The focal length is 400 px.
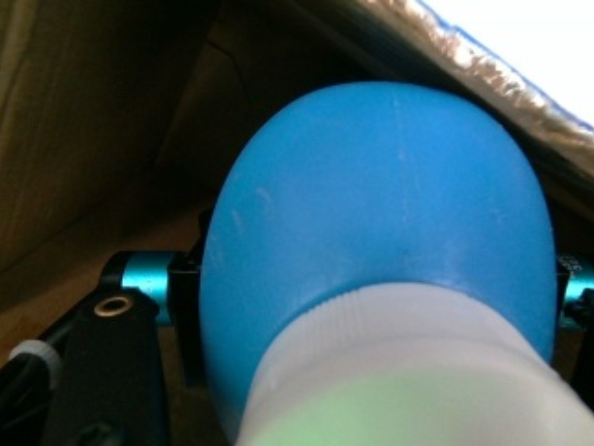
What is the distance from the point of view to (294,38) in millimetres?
192

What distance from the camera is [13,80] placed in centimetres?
7.2

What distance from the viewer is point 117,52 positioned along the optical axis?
4.27 inches

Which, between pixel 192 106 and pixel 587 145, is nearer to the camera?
pixel 587 145

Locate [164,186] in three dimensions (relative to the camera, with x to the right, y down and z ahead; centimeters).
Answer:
(-6.2, -1.7, 19.3)

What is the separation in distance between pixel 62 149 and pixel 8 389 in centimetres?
5.7

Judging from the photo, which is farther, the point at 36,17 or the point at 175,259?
the point at 175,259

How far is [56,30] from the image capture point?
77 mm

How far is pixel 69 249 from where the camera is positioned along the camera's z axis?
125mm

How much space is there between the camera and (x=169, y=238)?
0.537ft

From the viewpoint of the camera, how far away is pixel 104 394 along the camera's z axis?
0.065 m

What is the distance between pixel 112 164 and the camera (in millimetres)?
147

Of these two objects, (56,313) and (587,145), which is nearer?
(587,145)

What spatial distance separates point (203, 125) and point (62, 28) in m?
0.130

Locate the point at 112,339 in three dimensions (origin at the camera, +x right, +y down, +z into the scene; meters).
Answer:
(-0.034, 0.022, 0.076)

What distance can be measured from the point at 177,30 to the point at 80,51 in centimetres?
6.6

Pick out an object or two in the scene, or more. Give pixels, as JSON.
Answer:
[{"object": "blue bottle", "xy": [379, 223]}]

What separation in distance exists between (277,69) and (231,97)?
27 millimetres
